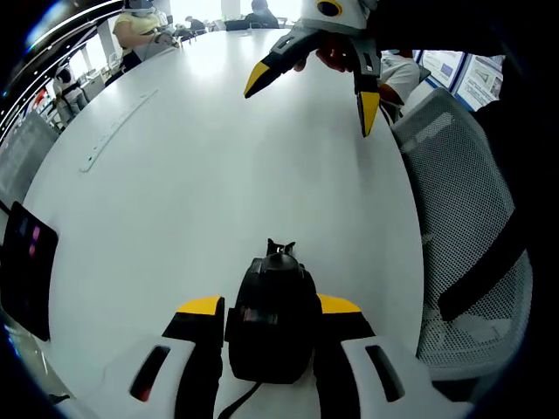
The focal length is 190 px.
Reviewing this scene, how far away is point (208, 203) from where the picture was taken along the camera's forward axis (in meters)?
0.20

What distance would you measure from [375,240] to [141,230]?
0.28m

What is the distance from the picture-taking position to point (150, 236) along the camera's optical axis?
18.2 centimetres

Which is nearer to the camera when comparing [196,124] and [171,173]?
[171,173]

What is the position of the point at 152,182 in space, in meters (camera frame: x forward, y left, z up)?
(0.215, 0.170, 0.043)

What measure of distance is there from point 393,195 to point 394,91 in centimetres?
91.3

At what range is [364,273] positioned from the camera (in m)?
0.18

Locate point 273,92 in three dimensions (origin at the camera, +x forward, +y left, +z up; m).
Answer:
(0.327, 0.002, 0.252)

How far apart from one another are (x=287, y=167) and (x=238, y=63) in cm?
47.5

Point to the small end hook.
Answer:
[279,249]

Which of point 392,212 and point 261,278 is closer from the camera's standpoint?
point 261,278

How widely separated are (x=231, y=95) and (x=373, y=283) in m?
0.41

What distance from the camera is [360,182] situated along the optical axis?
0.759 feet

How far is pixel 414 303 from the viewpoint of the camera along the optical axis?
161 mm

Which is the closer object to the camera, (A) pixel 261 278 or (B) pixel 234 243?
(A) pixel 261 278

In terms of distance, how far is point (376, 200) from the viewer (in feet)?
0.72

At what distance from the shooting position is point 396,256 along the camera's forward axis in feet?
0.61

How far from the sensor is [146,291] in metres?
0.15
